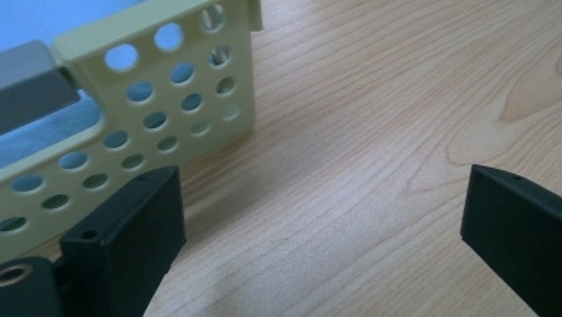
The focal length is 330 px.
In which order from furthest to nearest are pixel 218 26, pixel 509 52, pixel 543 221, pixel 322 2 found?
pixel 322 2 → pixel 509 52 → pixel 218 26 → pixel 543 221

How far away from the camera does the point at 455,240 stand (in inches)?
5.28

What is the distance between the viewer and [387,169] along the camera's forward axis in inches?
6.02

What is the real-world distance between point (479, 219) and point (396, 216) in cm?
5.5

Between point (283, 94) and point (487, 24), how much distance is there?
14.6 cm

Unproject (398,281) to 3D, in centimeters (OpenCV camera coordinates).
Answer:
(4.6, 4.8, 12.6)

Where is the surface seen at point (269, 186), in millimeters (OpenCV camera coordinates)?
(-5, 13, 150)

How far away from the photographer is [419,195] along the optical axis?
0.478 feet

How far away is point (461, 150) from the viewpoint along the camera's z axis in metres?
0.158

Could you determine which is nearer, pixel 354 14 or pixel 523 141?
pixel 523 141

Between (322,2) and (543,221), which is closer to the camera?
(543,221)

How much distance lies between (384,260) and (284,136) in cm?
7.4

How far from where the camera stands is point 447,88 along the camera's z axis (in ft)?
0.593

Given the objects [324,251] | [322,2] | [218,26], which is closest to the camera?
[218,26]

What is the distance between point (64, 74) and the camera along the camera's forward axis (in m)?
0.079

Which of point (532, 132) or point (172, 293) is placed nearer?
point (172, 293)

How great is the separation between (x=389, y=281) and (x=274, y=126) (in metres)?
0.090

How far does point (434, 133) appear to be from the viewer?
0.164 metres

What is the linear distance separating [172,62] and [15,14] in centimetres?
11.7

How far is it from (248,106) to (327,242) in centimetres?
6.9

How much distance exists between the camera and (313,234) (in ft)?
0.450

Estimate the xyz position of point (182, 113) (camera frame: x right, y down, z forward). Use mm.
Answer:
(-38, -17, 127)

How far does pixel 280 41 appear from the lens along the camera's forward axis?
20.4 centimetres
